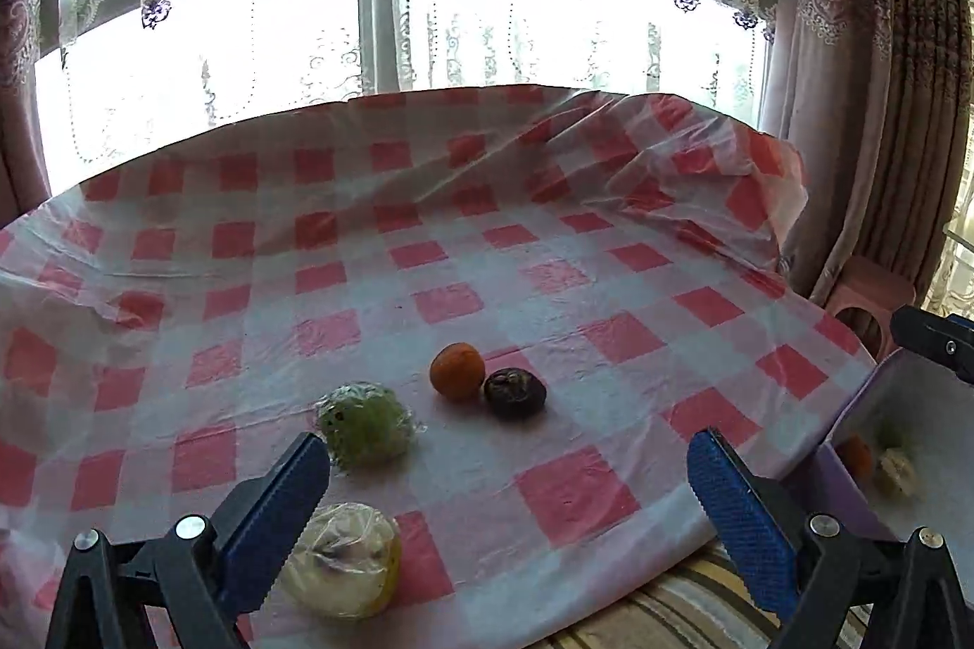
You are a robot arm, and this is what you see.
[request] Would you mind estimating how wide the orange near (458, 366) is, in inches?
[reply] about 1.4 inches
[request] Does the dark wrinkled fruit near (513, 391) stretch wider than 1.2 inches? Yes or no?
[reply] yes
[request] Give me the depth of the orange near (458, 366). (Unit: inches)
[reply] about 11.1 inches
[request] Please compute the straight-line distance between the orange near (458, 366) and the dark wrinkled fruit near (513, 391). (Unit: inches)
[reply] about 1.6 inches
